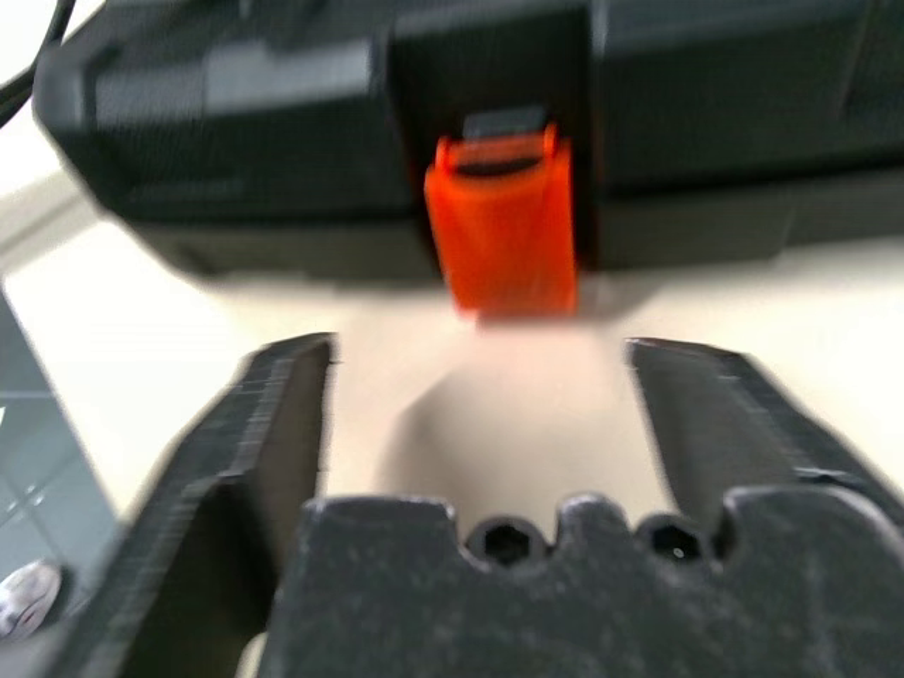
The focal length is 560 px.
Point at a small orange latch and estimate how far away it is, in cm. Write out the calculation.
Location: (497, 191)
Opposite edges: (432, 226), (571, 219)
Apparent size = sqrt((571 - 432)^2 + (226 - 219)^2) = 139 px
Physical size: about 2.7 cm
Distance from the camera = focal length * physical size / apparent size = 560 * 2.7 / 139 = 10.9 cm
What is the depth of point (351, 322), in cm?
14.4
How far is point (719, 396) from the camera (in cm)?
7.6
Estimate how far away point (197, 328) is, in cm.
16.0
